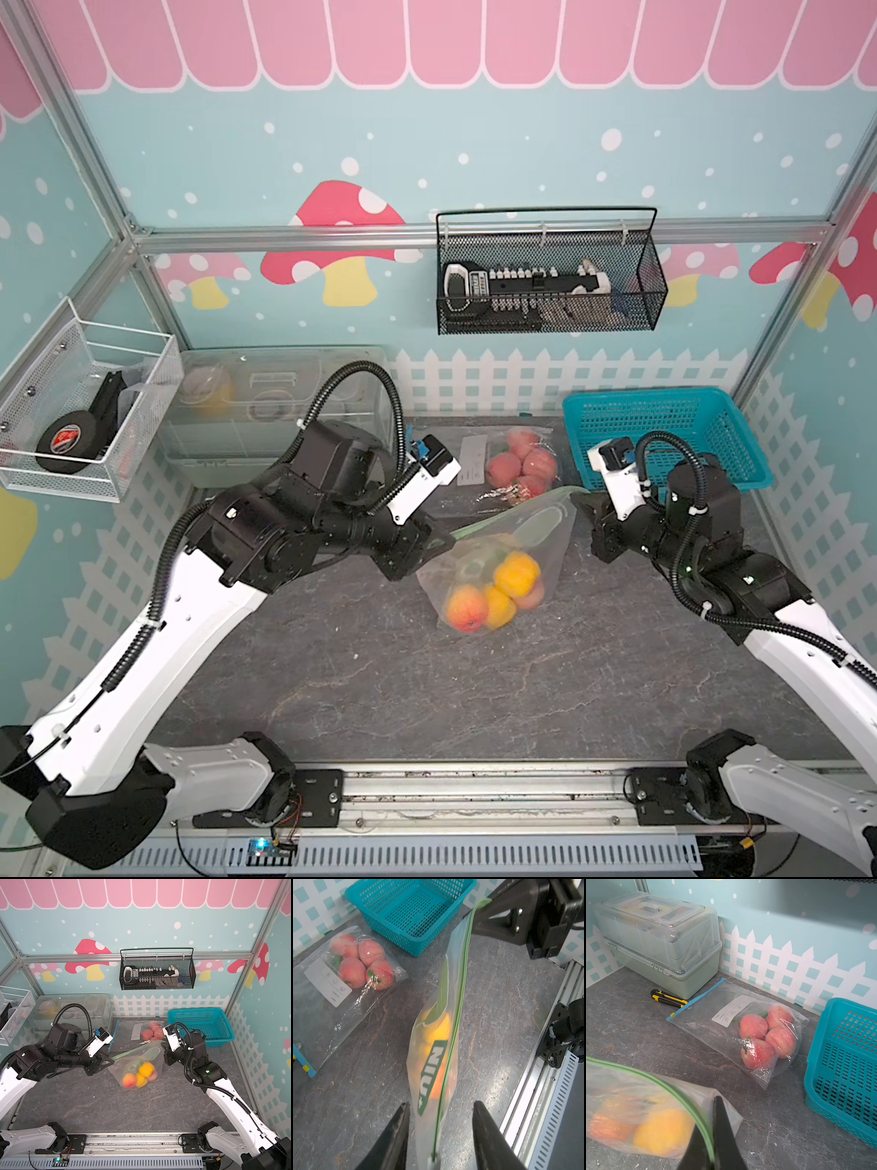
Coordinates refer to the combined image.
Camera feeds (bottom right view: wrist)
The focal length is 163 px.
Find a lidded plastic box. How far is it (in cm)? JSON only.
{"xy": [658, 941], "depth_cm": 44.0}
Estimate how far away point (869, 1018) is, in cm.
38.0
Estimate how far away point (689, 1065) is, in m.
0.418
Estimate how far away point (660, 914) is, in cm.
46.4
